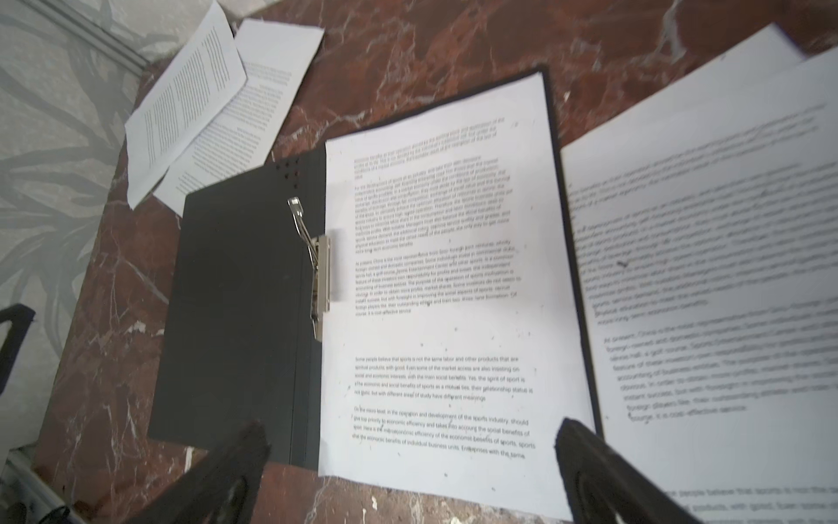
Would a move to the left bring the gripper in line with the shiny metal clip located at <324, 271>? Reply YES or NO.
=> YES.
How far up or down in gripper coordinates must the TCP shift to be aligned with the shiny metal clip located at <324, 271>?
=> Down 4.2 cm.
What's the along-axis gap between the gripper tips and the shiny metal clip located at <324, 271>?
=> About 18.2 cm.
